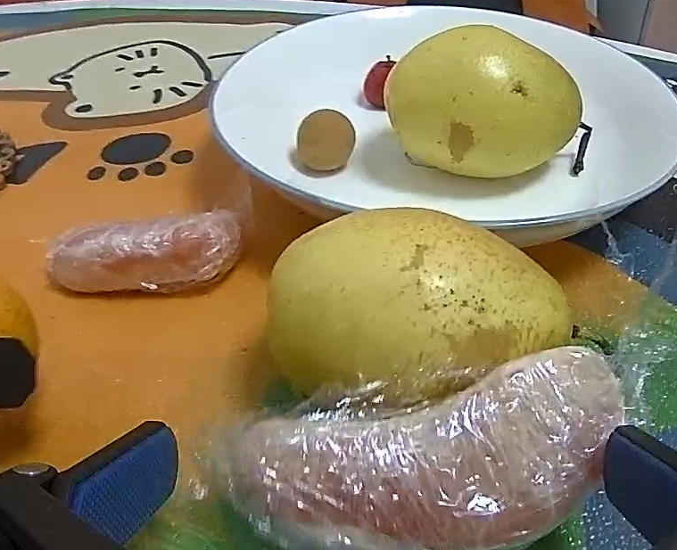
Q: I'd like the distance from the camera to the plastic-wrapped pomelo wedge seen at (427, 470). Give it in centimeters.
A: 14.4 cm
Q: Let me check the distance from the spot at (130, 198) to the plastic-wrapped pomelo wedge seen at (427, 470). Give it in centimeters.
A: 20.1 cm
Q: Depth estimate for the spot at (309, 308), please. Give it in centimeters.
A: 16.8 cm
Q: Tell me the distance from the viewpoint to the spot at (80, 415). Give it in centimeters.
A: 20.0 cm
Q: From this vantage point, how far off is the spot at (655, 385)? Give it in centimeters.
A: 19.7 cm
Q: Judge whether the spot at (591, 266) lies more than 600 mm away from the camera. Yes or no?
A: no
